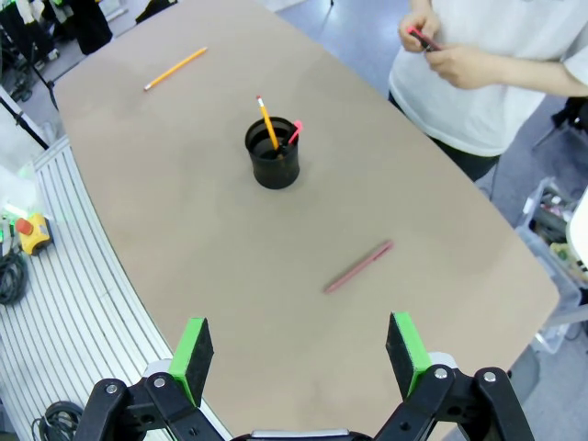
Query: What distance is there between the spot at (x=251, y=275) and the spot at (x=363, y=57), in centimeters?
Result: About 190.3 centimeters.
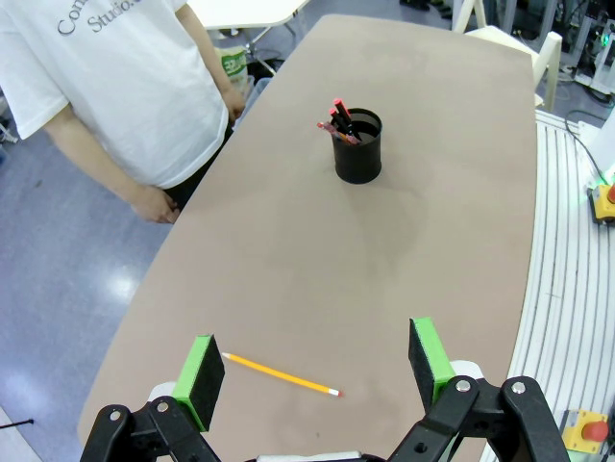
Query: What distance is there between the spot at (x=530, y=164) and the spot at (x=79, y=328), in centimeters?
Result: About 211.3 centimeters.
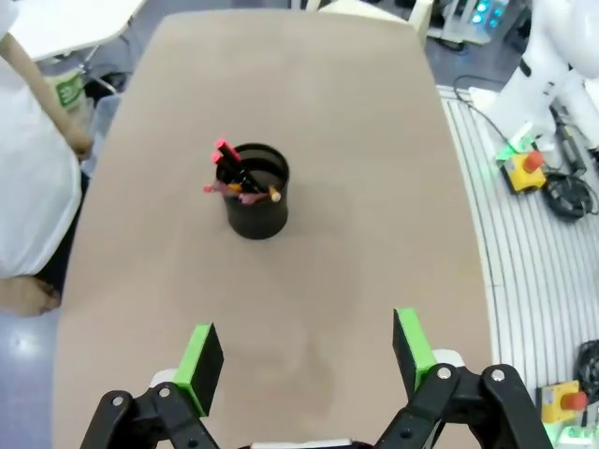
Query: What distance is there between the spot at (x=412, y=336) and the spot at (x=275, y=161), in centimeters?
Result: About 30.8 centimeters.
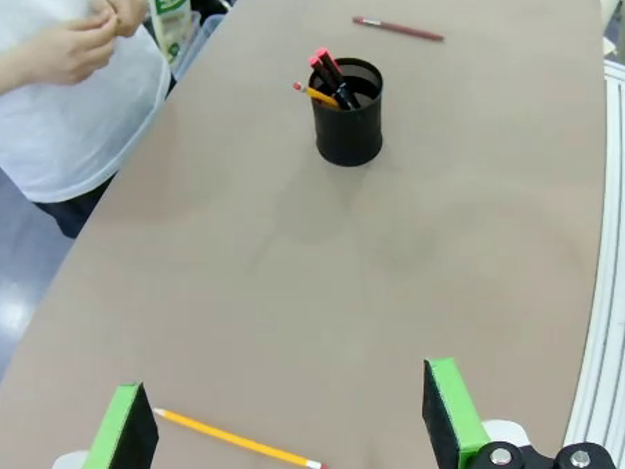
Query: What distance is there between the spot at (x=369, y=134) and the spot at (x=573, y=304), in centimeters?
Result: About 29.5 centimeters.
